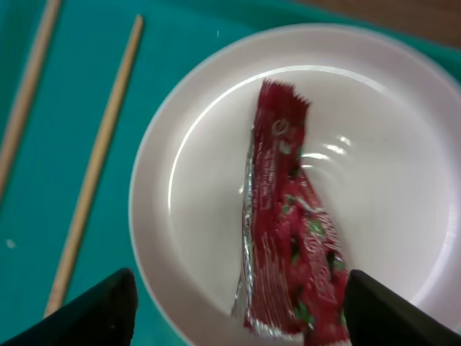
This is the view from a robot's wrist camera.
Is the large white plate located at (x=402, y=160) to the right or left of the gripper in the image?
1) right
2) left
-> 1
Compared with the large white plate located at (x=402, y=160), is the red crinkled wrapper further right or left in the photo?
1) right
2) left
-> 2
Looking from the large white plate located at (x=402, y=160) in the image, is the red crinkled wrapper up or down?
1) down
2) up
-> 1
